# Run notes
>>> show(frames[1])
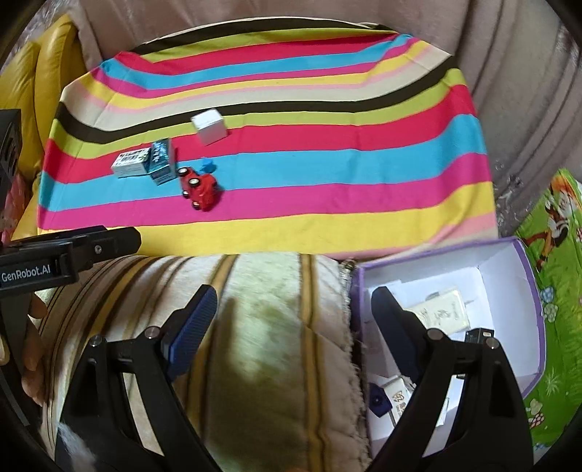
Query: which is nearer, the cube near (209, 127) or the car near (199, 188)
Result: The car
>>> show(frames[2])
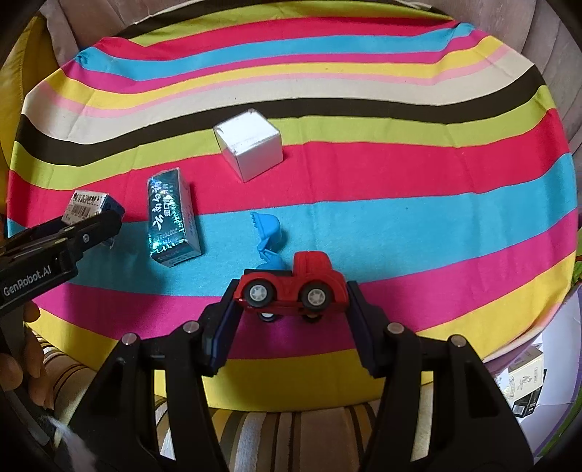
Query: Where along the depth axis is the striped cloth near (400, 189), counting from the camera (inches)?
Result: About 6.9 in
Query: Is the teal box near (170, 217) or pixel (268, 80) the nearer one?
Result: The teal box near (170, 217)
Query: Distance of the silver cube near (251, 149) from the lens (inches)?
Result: About 6.1 in
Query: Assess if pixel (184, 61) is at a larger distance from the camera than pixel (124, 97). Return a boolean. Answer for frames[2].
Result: True
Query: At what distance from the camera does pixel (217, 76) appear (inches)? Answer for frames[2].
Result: About 11.1 in
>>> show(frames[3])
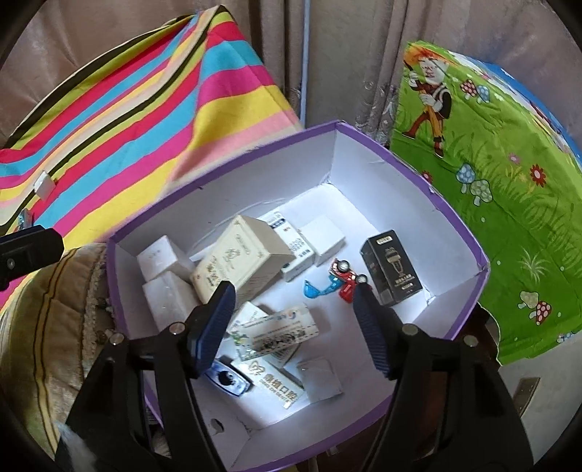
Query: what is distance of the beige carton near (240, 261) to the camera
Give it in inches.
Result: About 7.6 in
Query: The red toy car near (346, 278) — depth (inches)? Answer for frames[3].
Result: About 9.2 in
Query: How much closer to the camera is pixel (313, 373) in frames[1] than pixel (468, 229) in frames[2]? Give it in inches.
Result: 1.9 in
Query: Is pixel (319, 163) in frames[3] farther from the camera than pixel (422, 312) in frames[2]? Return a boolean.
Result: True
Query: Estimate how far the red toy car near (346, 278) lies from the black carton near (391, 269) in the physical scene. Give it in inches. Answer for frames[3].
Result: About 2.1 in
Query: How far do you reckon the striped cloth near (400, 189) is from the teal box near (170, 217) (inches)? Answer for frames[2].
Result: About 7.1 in
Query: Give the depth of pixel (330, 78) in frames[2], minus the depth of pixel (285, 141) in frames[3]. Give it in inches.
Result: 1.4 in
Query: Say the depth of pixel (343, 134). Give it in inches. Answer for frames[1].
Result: About 12.4 in
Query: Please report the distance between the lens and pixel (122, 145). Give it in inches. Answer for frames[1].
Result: About 12.5 in
